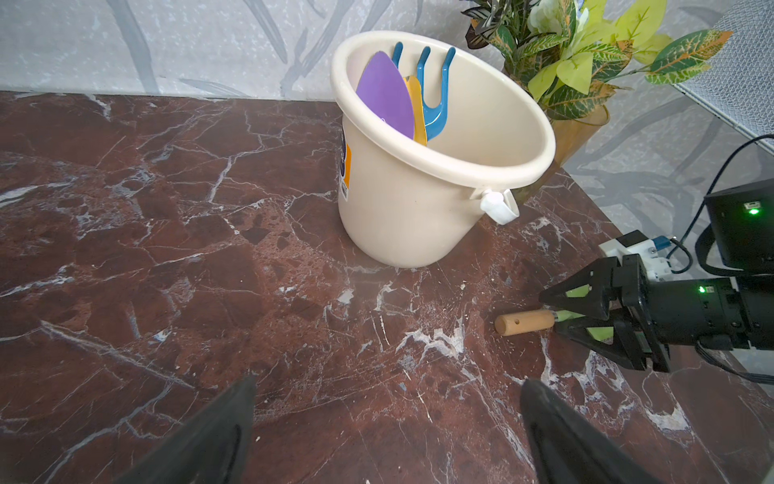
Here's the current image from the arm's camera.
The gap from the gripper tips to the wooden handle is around 29 centimetres.
